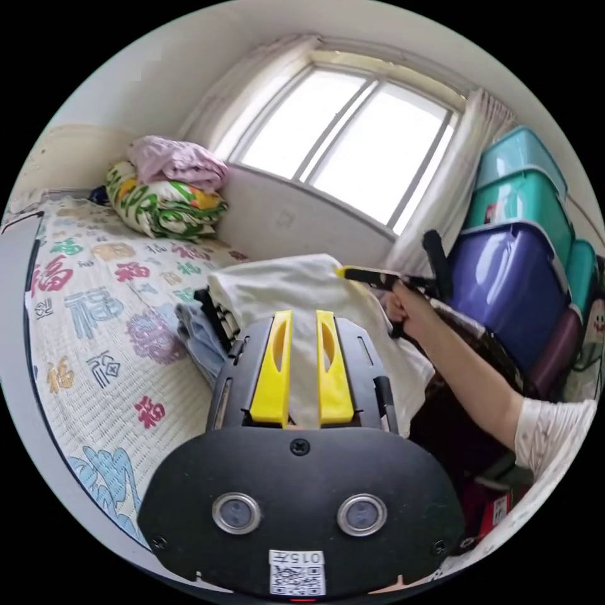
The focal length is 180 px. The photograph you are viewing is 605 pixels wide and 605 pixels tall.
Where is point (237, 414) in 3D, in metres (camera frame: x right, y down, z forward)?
(-0.026, 0.042, 0.060)

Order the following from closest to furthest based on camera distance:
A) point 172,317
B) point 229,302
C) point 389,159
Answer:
1. point 229,302
2. point 172,317
3. point 389,159

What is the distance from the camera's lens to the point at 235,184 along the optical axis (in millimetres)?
1097

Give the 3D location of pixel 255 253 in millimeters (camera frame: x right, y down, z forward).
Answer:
(-355, -406, 1236)

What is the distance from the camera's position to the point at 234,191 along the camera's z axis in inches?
43.99

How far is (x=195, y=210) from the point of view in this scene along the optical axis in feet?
3.005

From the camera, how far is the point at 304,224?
42.92 inches

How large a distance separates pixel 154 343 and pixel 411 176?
5.775 feet

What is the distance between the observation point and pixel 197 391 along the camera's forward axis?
0.950ft

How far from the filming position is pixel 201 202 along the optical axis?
36.86 inches

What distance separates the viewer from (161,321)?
0.377 m

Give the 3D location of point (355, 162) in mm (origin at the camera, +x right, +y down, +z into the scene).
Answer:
(410, -1170, 1089)

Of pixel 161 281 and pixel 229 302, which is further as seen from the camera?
pixel 161 281

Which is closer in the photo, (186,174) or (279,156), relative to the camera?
(186,174)

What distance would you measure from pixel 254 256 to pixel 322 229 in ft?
1.757

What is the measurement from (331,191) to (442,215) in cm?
85.9

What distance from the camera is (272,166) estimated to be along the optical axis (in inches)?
50.67

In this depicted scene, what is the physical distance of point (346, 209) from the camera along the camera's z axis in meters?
1.002

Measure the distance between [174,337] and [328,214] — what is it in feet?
3.503

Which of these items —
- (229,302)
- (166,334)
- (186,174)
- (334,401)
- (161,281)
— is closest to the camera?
(334,401)

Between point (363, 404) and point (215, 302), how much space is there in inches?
11.43

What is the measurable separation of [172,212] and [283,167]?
1030 mm

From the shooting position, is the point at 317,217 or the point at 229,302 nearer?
the point at 229,302
